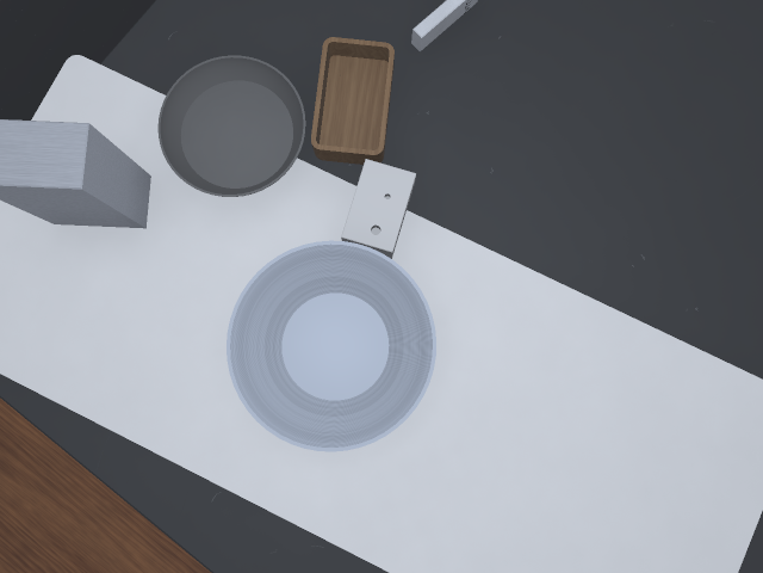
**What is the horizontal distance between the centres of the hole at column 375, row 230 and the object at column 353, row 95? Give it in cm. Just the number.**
10.5

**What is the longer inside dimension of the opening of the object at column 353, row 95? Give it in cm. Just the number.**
8.1

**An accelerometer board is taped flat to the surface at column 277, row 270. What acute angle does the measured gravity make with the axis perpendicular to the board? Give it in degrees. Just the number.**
53

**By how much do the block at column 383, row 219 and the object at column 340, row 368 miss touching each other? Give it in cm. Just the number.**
1.2

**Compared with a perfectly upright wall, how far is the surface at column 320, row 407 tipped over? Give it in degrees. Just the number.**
38

